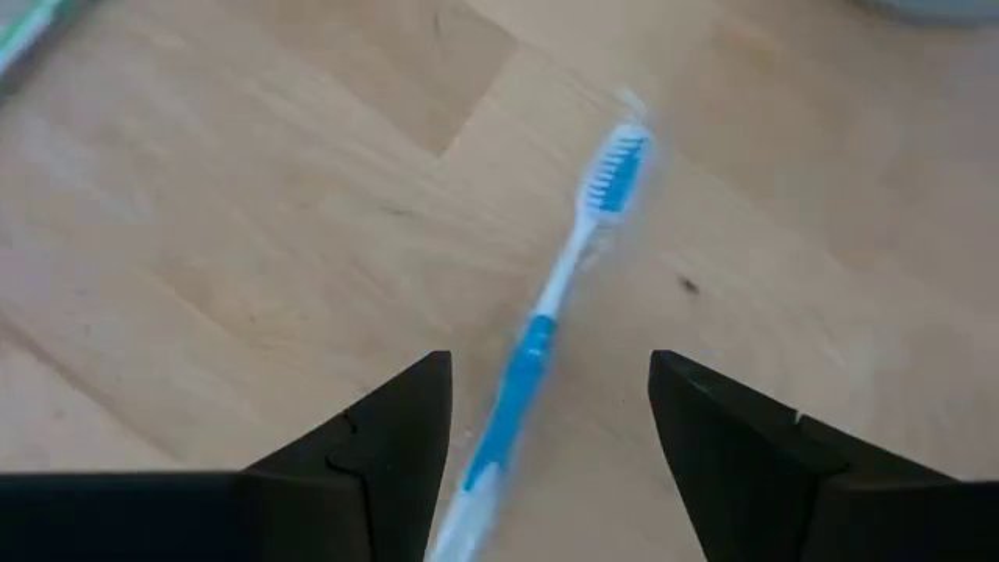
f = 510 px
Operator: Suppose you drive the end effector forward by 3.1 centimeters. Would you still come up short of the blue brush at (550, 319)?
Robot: Yes.
